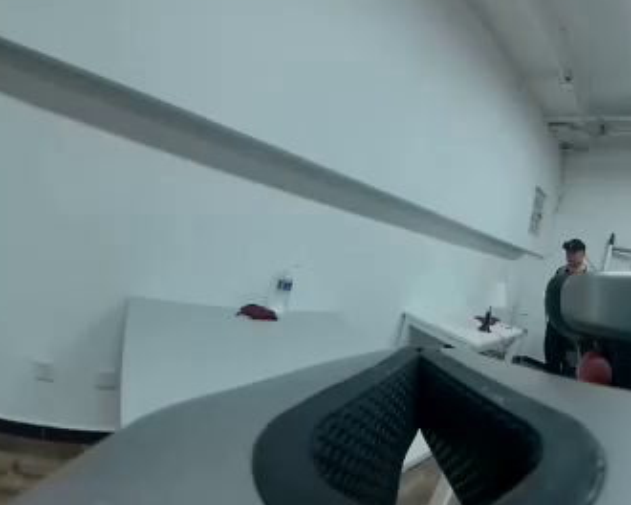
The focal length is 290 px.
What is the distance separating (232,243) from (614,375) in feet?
3.79

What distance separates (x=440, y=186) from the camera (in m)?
1.47

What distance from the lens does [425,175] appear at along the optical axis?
1385 mm

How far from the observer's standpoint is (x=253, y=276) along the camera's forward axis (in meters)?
1.21

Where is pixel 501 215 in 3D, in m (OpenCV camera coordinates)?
(1.432, -0.268, 1.911)

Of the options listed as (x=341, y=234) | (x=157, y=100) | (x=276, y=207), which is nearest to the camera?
(x=157, y=100)

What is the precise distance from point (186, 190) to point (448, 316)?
64.78 inches

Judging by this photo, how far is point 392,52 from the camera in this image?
1.10 meters

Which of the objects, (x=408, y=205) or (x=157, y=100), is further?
(x=408, y=205)

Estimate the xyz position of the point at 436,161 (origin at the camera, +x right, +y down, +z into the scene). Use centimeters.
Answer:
(64.1, -49.3, 140.9)

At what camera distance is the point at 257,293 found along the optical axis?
1240mm

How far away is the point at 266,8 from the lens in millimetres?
819

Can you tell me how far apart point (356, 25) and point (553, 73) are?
5.974 ft

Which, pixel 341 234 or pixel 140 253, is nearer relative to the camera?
pixel 140 253

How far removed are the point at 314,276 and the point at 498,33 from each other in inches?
80.69

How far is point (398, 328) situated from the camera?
173.6 centimetres

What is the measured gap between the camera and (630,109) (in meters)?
1.41

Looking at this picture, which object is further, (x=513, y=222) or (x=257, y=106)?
(x=513, y=222)

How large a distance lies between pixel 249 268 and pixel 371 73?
963mm

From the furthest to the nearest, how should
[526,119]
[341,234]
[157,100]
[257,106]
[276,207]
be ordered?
[526,119] → [341,234] → [276,207] → [257,106] → [157,100]

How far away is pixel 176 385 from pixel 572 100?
304.8 cm

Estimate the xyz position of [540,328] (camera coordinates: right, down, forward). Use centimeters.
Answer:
(256.7, 100.5, 272.0)

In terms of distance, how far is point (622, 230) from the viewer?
2.03m
